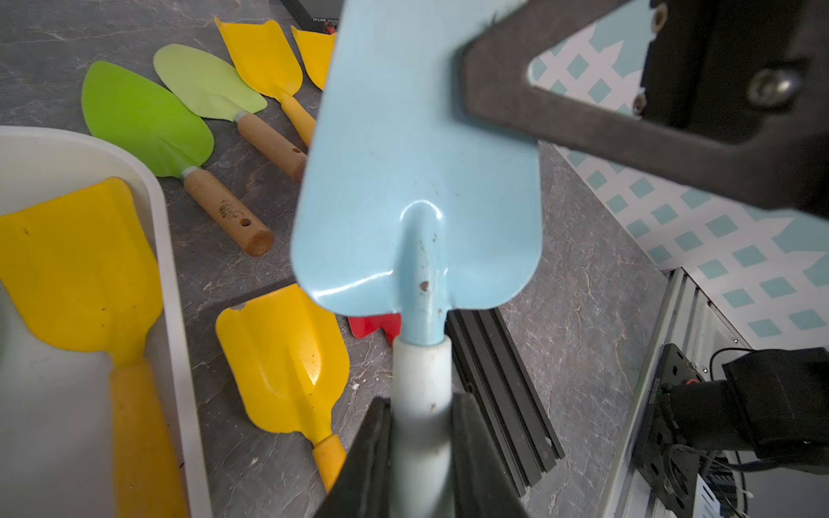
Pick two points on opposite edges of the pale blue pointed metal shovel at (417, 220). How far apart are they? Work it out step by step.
Real size ~ 6.9 cm
Edges: (295, 220), (540, 220)
Apparent size = 540 - 295 = 245 px
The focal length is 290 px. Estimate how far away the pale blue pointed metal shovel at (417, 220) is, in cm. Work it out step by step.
Depth = focal length * real size / apparent size = 290 * 6.9 / 245 = 8.2 cm
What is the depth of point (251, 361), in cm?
18.3
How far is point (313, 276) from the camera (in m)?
0.078
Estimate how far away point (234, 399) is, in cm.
18.6
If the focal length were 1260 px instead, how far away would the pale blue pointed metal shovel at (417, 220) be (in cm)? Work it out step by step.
Depth = focal length * real size / apparent size = 1260 * 6.9 / 245 = 35.5 cm
